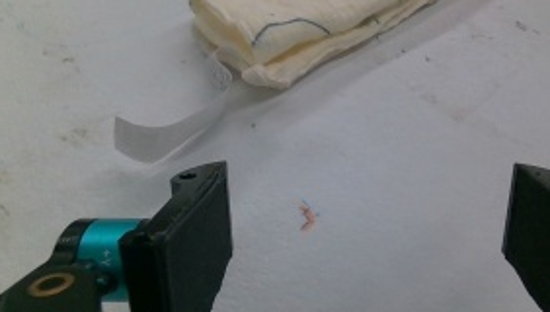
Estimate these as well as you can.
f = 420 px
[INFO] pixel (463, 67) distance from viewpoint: 222 millimetres.
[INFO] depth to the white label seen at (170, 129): 197 millimetres.
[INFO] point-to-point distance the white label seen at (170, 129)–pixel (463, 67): 155 millimetres.
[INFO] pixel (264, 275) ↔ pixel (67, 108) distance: 125 millimetres.
